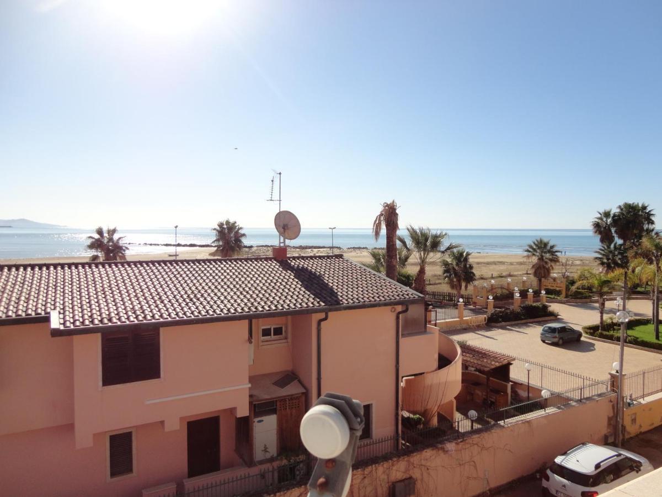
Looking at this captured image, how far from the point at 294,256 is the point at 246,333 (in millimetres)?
5599

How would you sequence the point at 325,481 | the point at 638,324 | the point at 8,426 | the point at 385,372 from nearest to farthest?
the point at 325,481 → the point at 8,426 → the point at 385,372 → the point at 638,324

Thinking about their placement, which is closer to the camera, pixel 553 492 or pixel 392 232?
pixel 553 492

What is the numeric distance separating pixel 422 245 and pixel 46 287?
23866mm

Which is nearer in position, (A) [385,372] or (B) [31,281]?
(B) [31,281]

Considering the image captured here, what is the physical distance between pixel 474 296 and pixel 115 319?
103 ft

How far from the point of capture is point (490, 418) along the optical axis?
12875 mm

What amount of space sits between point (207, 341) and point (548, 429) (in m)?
11.6

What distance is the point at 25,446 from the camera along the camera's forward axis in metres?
8.91

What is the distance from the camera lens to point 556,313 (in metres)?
32.6

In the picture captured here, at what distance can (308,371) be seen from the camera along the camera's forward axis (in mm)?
11055

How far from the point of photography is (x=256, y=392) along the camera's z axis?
10758 mm

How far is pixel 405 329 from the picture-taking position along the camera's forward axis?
13133 mm

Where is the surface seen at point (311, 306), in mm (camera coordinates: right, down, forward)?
(-493, 1507, 10398)

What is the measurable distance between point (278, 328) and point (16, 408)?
6.26 m

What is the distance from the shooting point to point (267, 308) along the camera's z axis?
10.0m

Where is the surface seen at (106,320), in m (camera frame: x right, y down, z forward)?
(-4.72, 1.50, 8.44)

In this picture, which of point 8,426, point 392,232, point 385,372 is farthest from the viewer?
point 392,232

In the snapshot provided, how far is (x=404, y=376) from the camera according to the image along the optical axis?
42.8ft

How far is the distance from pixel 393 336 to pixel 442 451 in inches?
136

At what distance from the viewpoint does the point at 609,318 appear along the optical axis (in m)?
29.5

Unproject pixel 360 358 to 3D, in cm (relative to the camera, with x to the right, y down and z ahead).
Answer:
(85, 317, 1161)

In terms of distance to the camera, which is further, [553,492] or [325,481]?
[553,492]
